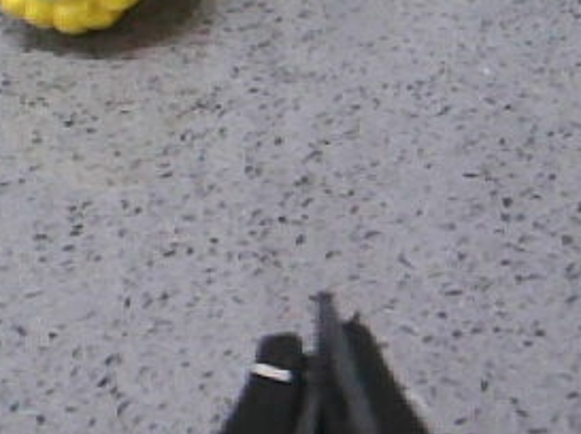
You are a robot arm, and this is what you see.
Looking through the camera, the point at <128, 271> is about 20cm away.
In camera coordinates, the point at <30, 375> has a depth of 18cm.
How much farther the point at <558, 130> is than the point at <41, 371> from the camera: 5cm.
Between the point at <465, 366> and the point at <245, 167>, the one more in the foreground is the point at <465, 366>.
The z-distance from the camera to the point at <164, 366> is 18cm.
